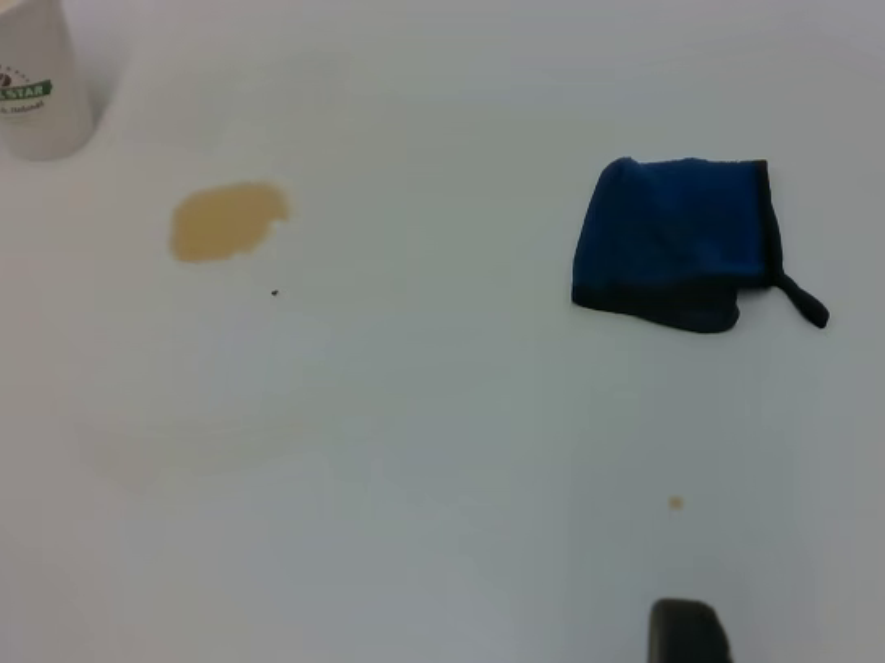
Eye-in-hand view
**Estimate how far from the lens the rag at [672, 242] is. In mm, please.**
599

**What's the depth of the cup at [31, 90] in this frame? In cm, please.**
60.2

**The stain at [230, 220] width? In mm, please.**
73

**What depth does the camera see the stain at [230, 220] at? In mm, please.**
623

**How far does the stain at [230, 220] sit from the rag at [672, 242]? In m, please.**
0.275

